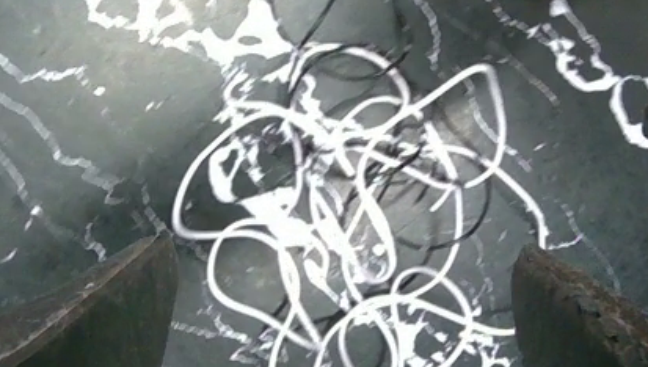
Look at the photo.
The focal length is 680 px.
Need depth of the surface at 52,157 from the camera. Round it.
From the lens, the surface at 52,157 is about 10 in away.
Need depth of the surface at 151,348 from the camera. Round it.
From the lens, the surface at 151,348 is about 5 in away.
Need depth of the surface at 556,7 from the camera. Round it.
From the lens, the surface at 556,7 is about 11 in away.
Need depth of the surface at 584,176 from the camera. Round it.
From the lens, the surface at 584,176 is about 11 in away.
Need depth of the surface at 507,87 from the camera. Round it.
From the lens, the surface at 507,87 is about 11 in away.
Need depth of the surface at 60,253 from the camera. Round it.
From the lens, the surface at 60,253 is about 10 in away.
